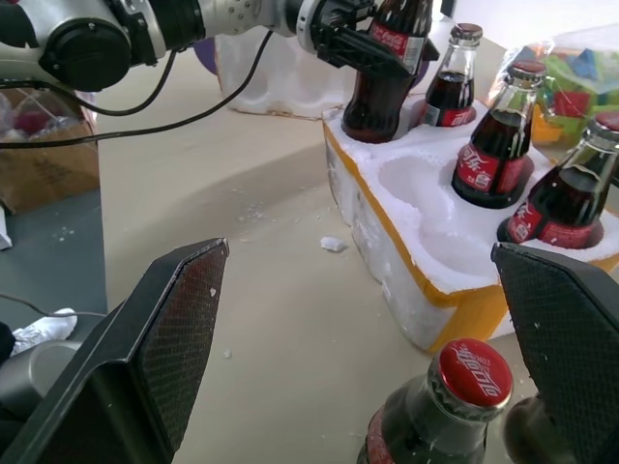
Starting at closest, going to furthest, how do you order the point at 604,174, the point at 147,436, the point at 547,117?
1. the point at 147,436
2. the point at 604,174
3. the point at 547,117

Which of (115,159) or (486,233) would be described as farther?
(115,159)

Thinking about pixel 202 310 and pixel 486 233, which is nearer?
pixel 202 310

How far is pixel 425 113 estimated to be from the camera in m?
0.379

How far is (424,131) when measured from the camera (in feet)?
1.226

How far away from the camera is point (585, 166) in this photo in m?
0.238

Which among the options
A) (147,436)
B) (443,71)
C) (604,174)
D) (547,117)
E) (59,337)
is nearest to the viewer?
(147,436)

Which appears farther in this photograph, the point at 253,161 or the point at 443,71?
the point at 253,161

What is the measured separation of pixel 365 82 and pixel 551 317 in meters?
0.298

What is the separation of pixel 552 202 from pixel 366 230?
0.484ft

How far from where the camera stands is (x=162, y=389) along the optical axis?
63mm

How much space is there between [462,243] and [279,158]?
0.953 ft

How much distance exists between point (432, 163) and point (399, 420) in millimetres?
239

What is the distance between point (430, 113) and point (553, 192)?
15.8cm

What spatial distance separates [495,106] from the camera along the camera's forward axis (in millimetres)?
295

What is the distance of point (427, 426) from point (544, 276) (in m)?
0.103

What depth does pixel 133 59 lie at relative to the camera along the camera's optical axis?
0.991ft

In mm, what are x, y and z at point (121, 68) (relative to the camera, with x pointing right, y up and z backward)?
(-139, 124, -286)

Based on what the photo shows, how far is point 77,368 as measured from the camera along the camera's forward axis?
0.054 metres

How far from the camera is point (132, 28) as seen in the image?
285mm

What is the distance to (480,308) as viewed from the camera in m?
0.266

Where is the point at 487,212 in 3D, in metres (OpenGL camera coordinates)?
(0.154, 0.016, -0.319)

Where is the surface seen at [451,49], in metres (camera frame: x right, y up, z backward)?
(0.130, 0.162, -0.336)
